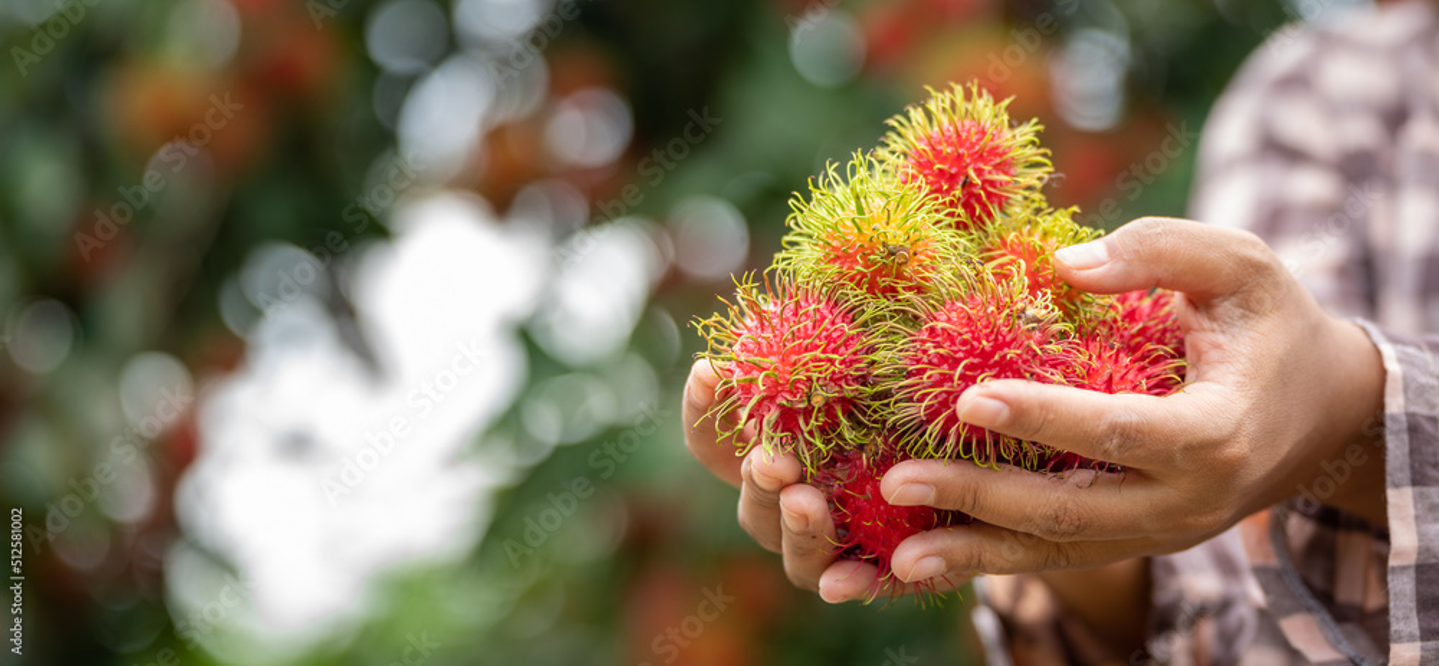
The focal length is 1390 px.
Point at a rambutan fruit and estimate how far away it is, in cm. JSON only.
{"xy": [967, 363], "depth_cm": 44.3}
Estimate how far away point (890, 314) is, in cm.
46.7
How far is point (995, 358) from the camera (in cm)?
44.3
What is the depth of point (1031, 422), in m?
0.414
